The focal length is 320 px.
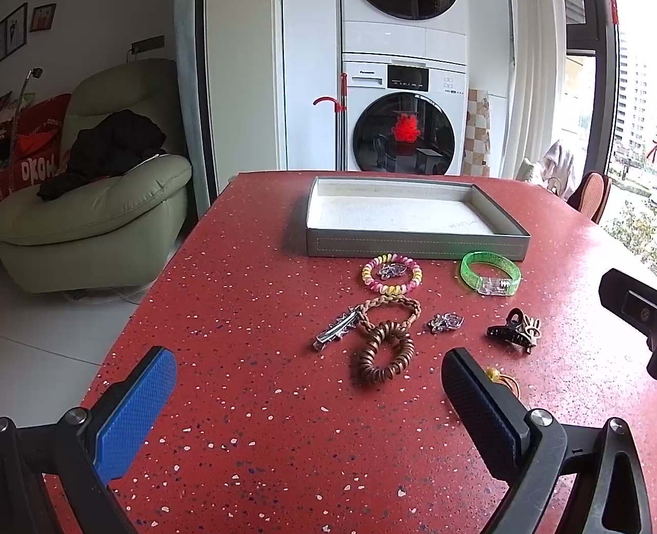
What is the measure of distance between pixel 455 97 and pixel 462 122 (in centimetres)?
13.1

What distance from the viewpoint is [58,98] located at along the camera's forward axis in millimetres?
1334

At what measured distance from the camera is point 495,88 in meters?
1.336

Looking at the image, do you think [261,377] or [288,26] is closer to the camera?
[261,377]

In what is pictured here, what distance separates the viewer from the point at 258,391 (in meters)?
0.214

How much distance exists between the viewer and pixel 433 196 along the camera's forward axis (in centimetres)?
53.5

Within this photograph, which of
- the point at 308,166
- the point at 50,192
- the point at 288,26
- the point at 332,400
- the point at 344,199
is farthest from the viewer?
the point at 308,166

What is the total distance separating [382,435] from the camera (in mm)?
184

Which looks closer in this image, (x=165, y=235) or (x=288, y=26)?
(x=165, y=235)

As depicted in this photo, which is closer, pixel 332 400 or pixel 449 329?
pixel 332 400

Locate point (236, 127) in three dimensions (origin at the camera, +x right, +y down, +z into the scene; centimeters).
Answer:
(-34.0, -52.3, 107.2)

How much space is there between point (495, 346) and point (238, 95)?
1130 mm

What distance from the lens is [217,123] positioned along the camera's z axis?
106.1 centimetres

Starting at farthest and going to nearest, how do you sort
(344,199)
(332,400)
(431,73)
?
(431,73) > (344,199) > (332,400)

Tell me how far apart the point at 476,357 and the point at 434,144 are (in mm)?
1363

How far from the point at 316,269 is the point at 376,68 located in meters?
1.225

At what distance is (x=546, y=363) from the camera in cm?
22.3

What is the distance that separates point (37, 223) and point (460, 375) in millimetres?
1329

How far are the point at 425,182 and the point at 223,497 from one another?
1.737 feet

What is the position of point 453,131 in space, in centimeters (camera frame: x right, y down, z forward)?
(60.4, -63.6, 133.7)

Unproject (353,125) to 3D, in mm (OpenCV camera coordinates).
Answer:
(120, -632, 1327)

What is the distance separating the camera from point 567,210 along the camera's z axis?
540 mm

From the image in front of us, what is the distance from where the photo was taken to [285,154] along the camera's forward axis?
139.3 cm
